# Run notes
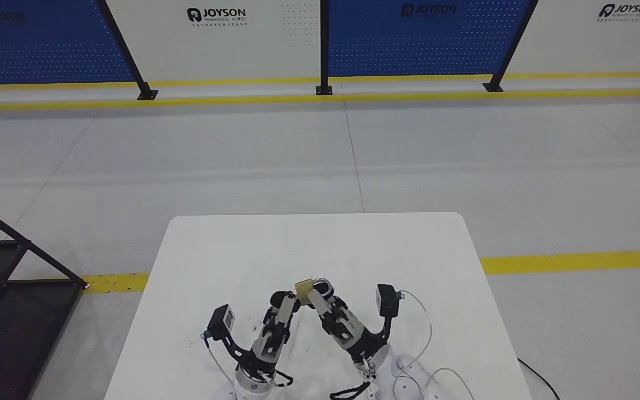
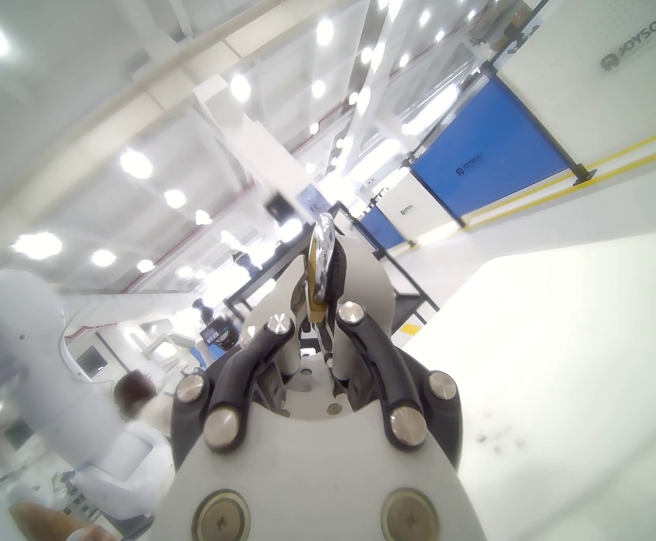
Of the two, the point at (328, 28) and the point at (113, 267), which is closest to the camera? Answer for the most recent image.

point at (328, 28)

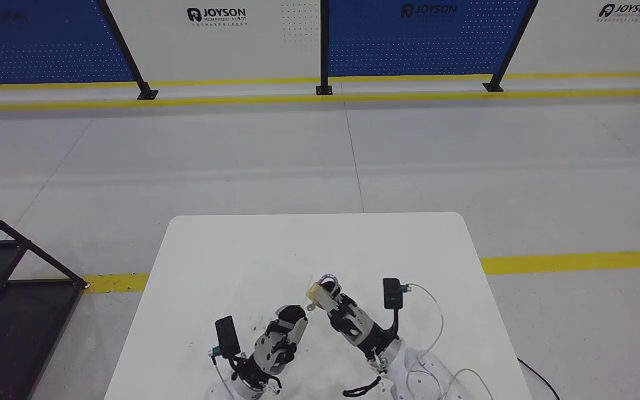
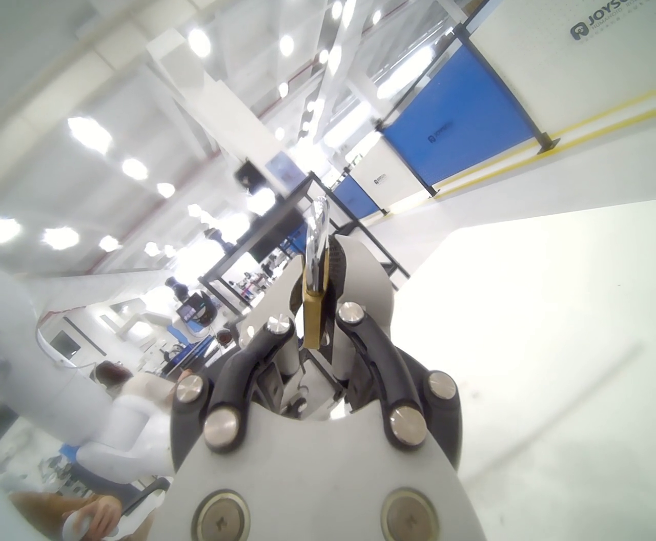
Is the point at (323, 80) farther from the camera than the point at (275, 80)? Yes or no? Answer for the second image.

yes

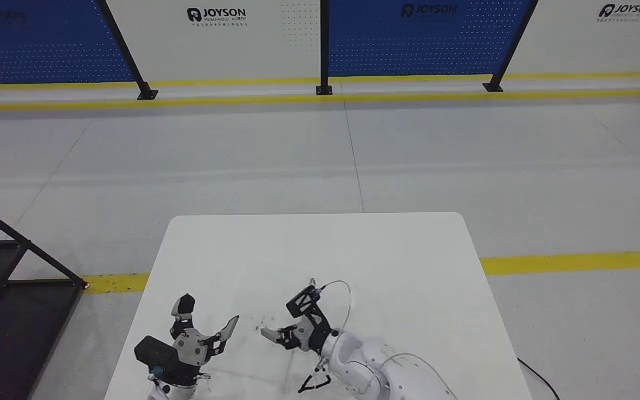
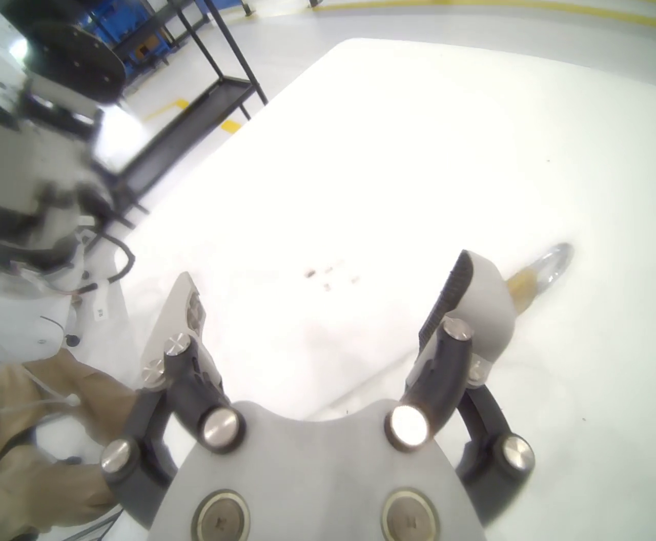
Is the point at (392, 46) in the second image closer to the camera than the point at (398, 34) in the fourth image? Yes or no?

yes

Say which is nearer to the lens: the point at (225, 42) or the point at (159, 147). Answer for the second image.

point at (225, 42)

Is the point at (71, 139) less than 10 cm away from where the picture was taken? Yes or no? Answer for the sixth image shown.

no

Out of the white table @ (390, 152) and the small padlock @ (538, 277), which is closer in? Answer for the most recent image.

small padlock

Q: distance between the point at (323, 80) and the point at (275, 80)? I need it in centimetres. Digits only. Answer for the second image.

91

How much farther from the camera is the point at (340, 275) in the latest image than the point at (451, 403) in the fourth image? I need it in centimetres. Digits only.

17

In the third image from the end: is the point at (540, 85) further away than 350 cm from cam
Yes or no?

no

